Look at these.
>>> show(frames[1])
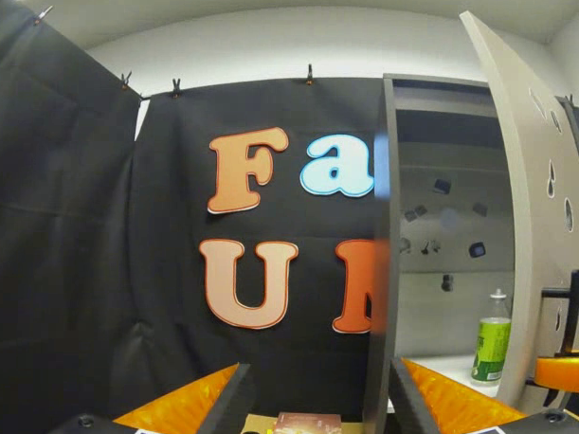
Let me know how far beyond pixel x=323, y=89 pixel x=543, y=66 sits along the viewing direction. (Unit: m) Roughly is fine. ~0.26 metres
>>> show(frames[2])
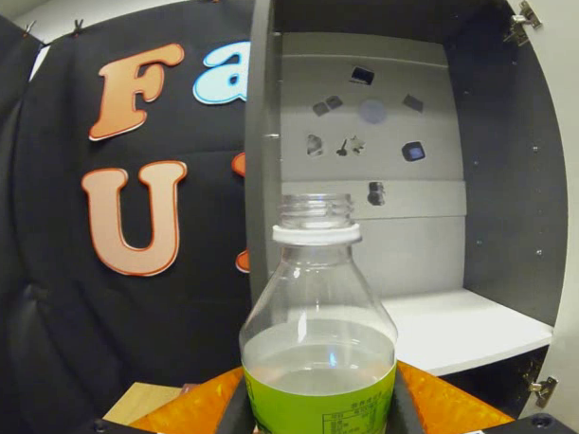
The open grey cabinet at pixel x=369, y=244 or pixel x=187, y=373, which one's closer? the open grey cabinet at pixel x=369, y=244
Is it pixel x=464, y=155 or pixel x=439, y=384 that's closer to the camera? pixel x=439, y=384
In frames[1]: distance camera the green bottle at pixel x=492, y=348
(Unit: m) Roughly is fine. ~0.42 metres
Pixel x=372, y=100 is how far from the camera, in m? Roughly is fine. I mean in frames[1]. ~1.03 metres
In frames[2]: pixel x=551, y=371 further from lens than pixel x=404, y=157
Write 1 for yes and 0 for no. 0
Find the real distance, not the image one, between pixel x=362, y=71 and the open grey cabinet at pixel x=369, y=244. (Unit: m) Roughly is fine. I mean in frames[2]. ~0.40 metres
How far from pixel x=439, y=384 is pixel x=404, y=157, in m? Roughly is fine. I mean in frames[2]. ~0.51 metres
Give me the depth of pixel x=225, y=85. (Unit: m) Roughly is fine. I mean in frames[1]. ~1.13 metres
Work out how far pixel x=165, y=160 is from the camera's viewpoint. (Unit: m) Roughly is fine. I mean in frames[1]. ~1.07 metres
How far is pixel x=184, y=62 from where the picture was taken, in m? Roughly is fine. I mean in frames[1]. ~1.78 metres
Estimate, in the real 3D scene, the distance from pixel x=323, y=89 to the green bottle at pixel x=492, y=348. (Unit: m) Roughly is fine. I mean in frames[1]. ~1.10 metres
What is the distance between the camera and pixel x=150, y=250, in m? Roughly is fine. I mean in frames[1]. ~0.99 metres
